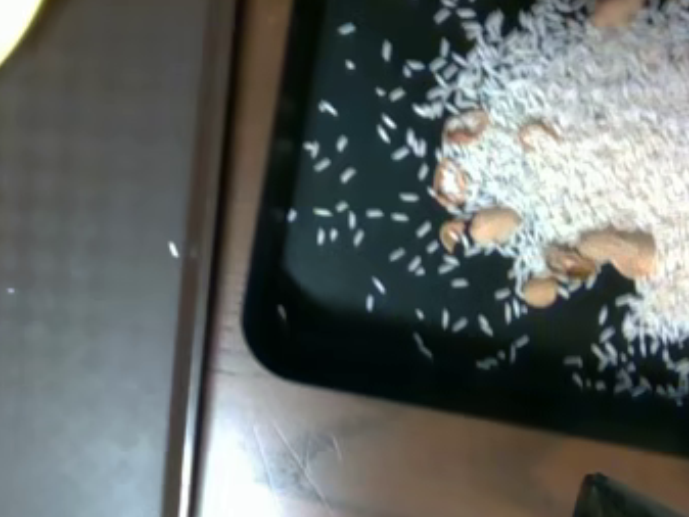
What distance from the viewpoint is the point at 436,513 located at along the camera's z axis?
305mm

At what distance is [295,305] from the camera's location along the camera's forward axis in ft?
0.95

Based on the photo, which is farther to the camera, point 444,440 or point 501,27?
point 444,440

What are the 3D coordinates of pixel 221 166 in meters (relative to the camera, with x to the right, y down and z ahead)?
(-0.053, -0.039, 0.281)

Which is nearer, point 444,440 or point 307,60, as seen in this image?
point 307,60

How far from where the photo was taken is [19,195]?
0.28m

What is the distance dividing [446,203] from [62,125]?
0.17 metres

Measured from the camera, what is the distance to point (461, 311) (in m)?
0.29

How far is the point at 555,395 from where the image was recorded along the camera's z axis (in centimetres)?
29.4

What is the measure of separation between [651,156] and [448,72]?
3.31 inches

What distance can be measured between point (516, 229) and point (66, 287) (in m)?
0.20

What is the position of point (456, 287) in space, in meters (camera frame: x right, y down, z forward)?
(0.045, 0.012, 0.289)

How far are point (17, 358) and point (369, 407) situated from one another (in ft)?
0.54

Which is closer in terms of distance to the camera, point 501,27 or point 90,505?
point 501,27

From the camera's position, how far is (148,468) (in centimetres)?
29.7

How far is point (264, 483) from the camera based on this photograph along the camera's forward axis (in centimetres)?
30.2

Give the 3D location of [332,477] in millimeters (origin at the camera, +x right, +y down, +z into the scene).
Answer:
(-6, 100, 302)

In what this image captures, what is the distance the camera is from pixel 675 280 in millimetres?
289

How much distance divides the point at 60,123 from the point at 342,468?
0.20 metres

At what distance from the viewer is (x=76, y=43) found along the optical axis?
0.27m

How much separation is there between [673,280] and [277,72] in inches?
7.09
